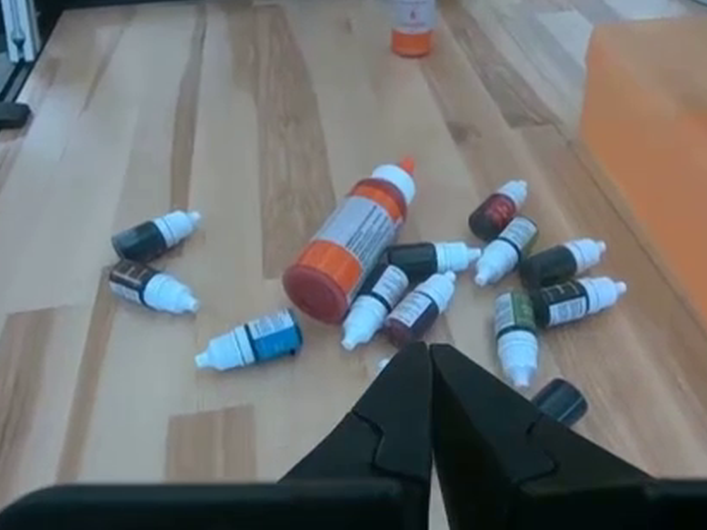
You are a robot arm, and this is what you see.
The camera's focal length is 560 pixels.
If the white cap at x=459, y=254 is pushed straight away from the orange-tipped bottle at x=340, y=256, which way does the white cap at x=459, y=254 slide in the image, right or left?
Right.
Which way in the image would the white cap at x=459, y=254 need to slide to cover the orange-tipped bottle at x=340, y=256, right or left?
Left.
